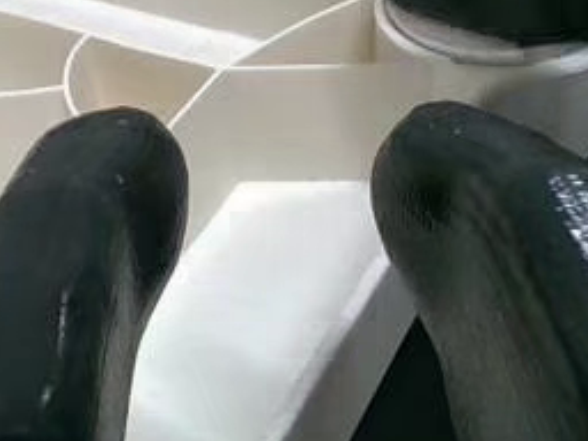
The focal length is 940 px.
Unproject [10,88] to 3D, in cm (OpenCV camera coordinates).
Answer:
(-7.2, -3.3, 22.8)

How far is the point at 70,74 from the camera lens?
0.20 metres

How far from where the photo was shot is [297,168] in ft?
0.65

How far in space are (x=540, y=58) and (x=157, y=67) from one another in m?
0.08

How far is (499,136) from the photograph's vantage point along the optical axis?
83 millimetres

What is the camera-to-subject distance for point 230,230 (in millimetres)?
191

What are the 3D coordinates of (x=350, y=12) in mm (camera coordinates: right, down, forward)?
(12, -44, 196)

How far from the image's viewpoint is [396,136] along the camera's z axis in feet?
0.31

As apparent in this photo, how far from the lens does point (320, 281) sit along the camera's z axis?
18.1 centimetres

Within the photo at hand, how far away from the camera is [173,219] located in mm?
93

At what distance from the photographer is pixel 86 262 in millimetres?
68

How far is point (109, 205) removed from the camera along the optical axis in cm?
7.7

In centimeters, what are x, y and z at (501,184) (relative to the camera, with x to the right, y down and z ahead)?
(1.6, -0.3, 7.6)

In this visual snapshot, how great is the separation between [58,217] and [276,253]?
115 millimetres
